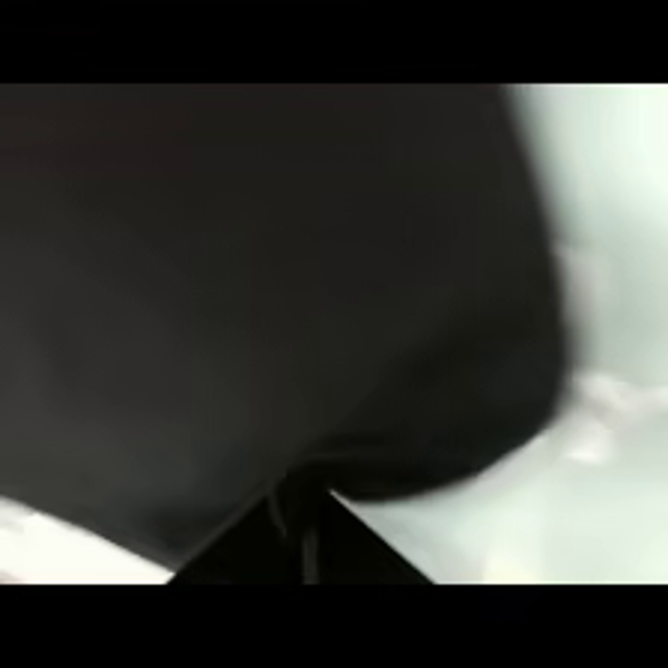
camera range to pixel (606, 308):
131 mm.
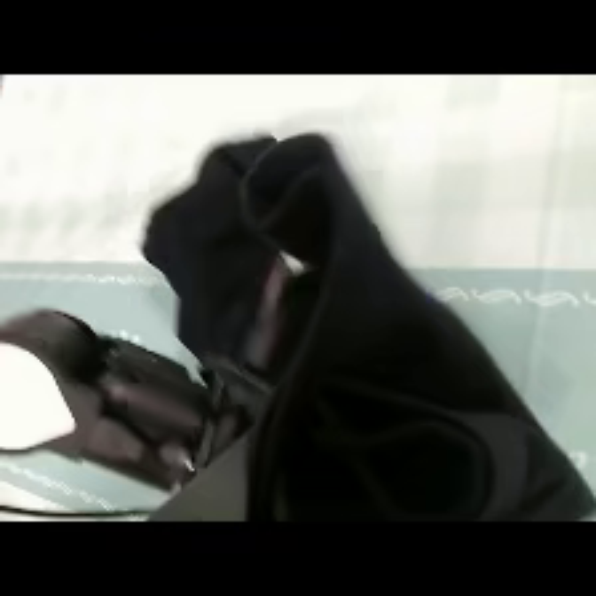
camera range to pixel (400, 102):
482 mm.
